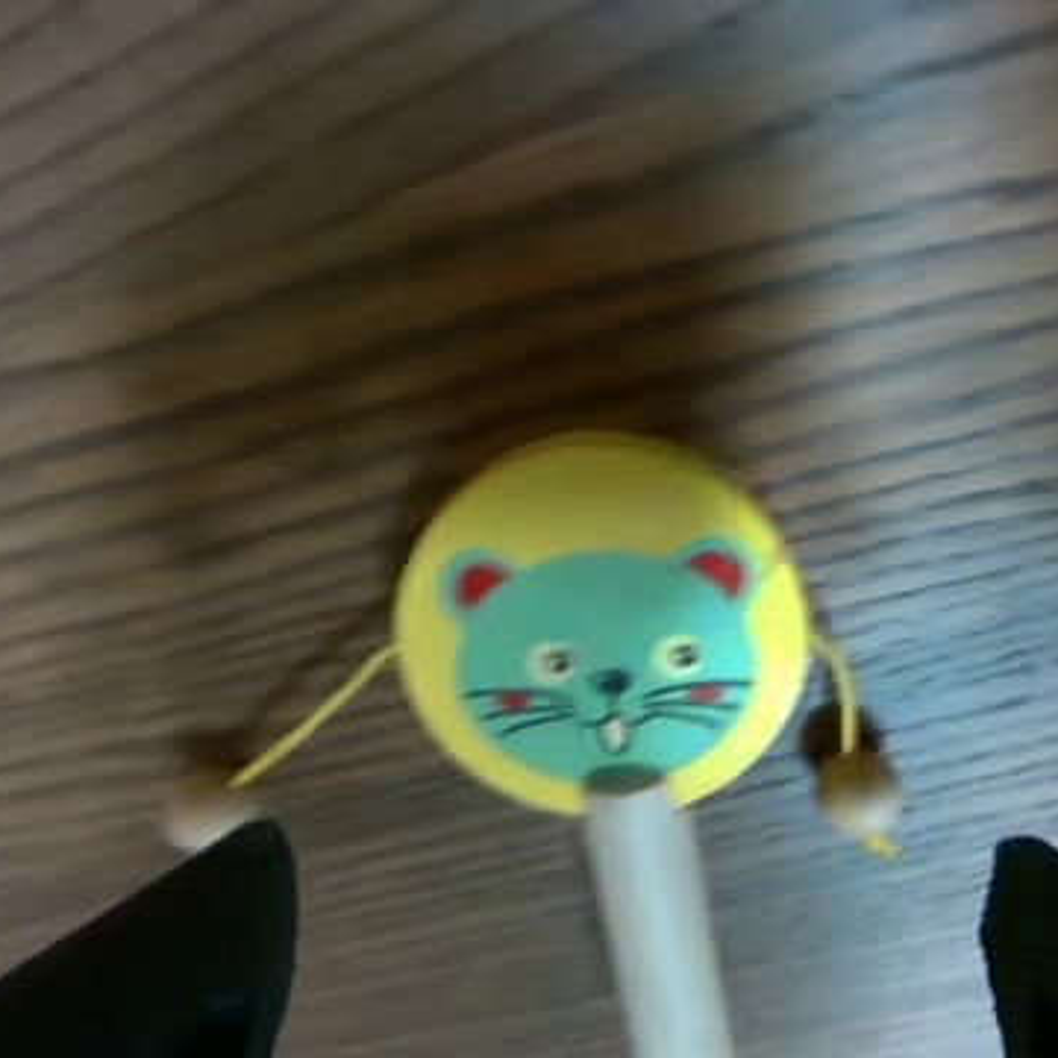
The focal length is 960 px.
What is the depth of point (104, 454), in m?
0.119
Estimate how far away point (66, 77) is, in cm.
10.1
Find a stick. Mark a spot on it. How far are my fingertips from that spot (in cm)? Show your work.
Where the fingertips would meet: at (637, 869), depth: about 9.5 cm
Stick: at (659, 927), depth: about 12.8 cm
Forward = object depth - fingertip depth = 12.8 - 9.5 = 3.3 cm
Right of the fingertips: about 0.3 cm
Down from the fingertips: about 1.9 cm
Straight-line distance = sqrt(forward^2 + right^2 + down^2) = sqrt(3.3^2 + 0.3^2 + 1.9^2) = 3.8 cm
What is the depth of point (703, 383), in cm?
11.4
